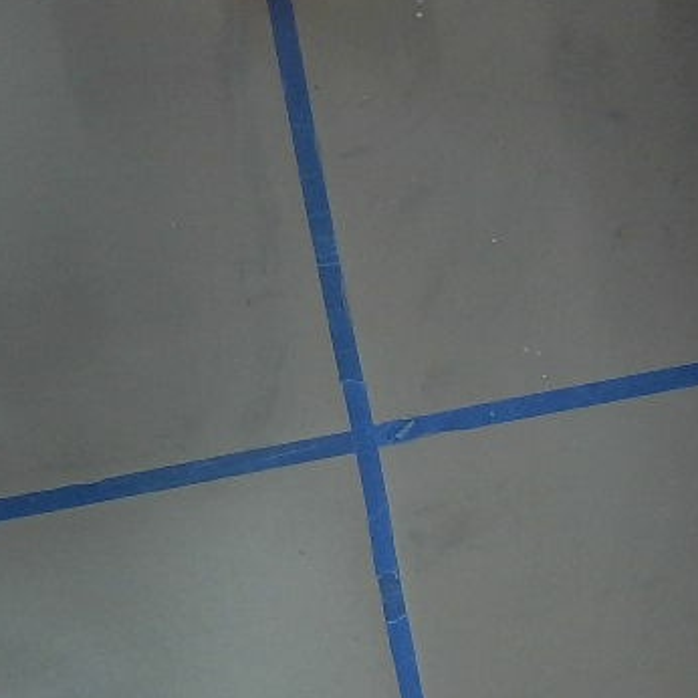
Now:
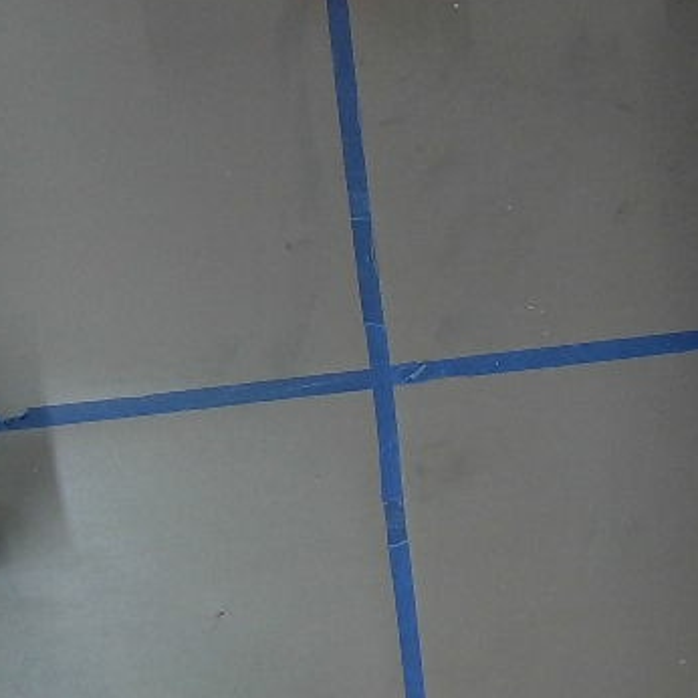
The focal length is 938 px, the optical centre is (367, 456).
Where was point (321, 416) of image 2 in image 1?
[301, 487]
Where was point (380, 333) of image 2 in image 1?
[359, 391]
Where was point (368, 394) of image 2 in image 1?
[351, 459]
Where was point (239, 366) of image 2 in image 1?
[203, 439]
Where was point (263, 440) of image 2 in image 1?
[237, 519]
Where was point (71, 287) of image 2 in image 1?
[6, 365]
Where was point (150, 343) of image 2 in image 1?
[101, 422]
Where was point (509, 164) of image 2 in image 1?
[490, 191]
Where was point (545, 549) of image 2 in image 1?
[559, 612]
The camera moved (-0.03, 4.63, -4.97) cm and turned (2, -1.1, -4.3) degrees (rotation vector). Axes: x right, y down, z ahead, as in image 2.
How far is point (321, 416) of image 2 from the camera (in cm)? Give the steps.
In image 1: (301, 487)
Lens distortion: small
With the camera's turn undone = (301, 487) rotated by (-2, 1.1, 4.3) degrees = (316, 515)
Shift in y = 515 − 416 = 99 px
Pixels from centre = 515 − 456 = 59 px
Depth = (focal length × move down − pixels from centre × move ahead) ÷ shift = (938 × 4.63 − 59 × (-4.97)) ÷ 99 = (4342.94 − (-293.23)) ÷ 99 = 4636.17 ÷ 99 = 46.8 cm
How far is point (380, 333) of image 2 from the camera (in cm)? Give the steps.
In image 1: (359, 391)
Lens distortion: small
With the camera's turn undone = (359, 391) rotated by (-2, 1.1, 4.3) degrees = (381, 424)
Shift in y = 424 − 333 = 91 px
Pixels from centre = 424 − 456 = -32 px
Depth = (focal length × move down − pixels from centre × move ahead) ÷ shift = (938 × 4.63 − (-32) × (-4.97)) ÷ 91 = (4342.94 − 159.04) ÷ 91 = 4183.9 ÷ 91 = 46.0 cm
